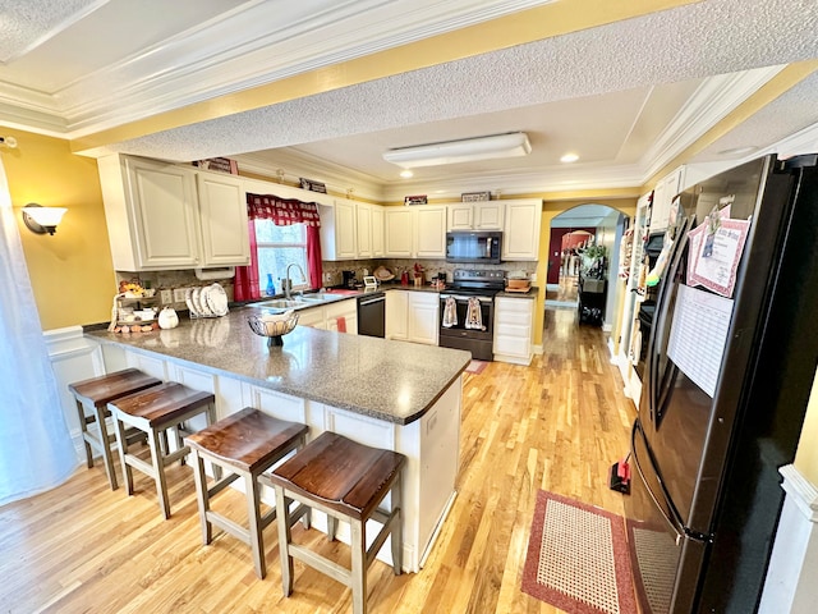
### distance camera the stainless refrigerator handle near (662, 319)
Roughly is fine. Don't use digits.
One hundred thirty-nine centimetres

### wondering how long the decorative bowl is
Roughly is fine. Don't use digits.
Twenty-four centimetres

### Of the decorative bowl and the papers on refrigerator near (699, 335), which sits deeper in the scene?
The decorative bowl

### What's the physical length of the papers on refrigerator near (699, 335)? Roughly is fine. Don't use digits.
Twenty-nine centimetres

